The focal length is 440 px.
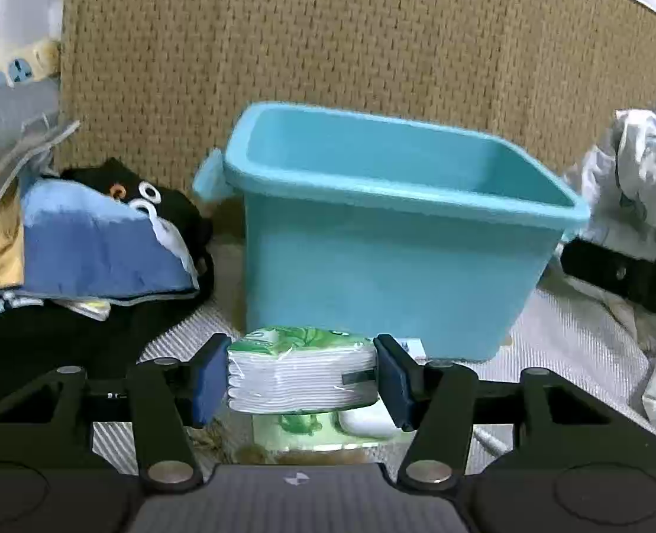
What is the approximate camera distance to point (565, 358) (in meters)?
0.37

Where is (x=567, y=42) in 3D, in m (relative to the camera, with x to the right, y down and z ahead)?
(0.324, -0.287, 0.470)

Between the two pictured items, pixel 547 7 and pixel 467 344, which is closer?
pixel 467 344

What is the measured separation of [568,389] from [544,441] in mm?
23

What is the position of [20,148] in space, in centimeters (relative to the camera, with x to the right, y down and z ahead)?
(-27.4, -10.1, 31.6)

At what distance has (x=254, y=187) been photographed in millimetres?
244

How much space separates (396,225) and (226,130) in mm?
285

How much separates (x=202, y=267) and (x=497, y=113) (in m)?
0.39

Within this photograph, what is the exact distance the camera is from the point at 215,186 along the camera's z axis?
0.989ft

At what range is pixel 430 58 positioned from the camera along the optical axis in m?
0.47

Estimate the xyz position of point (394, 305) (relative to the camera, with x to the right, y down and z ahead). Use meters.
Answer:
(0.048, 0.028, 0.316)

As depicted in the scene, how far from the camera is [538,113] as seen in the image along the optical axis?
1.640 ft

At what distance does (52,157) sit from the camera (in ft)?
1.44

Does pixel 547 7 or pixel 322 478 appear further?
pixel 547 7

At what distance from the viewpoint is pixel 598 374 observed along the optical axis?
1.155 ft

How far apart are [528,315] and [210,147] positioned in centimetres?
39.6

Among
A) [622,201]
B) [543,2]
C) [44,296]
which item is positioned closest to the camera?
[44,296]

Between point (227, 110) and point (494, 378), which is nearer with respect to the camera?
point (494, 378)

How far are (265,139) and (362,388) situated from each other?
28.7 cm

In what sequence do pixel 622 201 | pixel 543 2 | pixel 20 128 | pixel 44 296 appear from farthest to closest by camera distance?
pixel 543 2, pixel 622 201, pixel 20 128, pixel 44 296

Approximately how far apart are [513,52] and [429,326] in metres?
0.37

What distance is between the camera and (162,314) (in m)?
0.33

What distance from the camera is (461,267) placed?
0.30 metres
